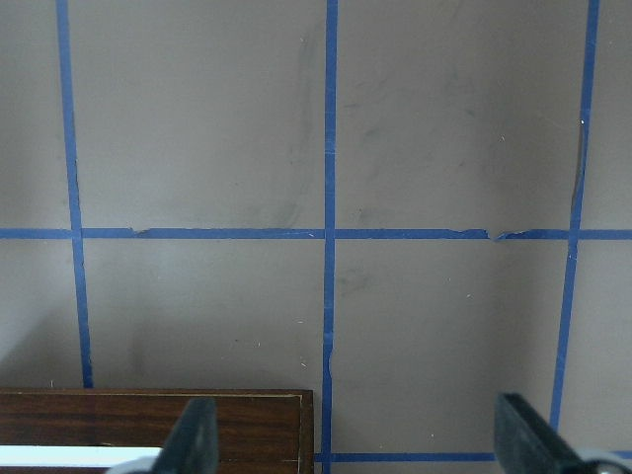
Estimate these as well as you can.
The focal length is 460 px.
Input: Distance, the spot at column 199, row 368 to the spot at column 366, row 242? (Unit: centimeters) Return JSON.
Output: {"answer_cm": 21.2}
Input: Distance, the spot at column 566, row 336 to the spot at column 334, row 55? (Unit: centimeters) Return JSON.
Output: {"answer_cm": 35.8}
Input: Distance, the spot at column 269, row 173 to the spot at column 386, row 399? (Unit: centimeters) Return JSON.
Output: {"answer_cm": 25.9}
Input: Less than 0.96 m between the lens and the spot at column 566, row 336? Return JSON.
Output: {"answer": true}
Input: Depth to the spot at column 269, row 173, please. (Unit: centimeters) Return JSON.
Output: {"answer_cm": 43.2}
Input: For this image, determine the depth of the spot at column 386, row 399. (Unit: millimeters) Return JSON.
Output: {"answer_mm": 470}
